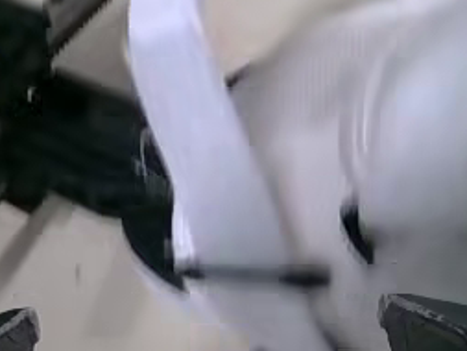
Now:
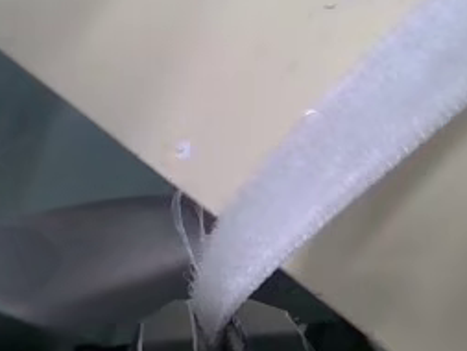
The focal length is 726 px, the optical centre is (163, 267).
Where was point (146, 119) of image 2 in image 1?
out of view
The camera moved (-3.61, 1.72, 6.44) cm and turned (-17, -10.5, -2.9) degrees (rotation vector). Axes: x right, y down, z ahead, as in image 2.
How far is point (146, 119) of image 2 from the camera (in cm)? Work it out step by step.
Same point in image 1: out of view, so can't triangulate
Depth by eye ≈ 18.1 cm
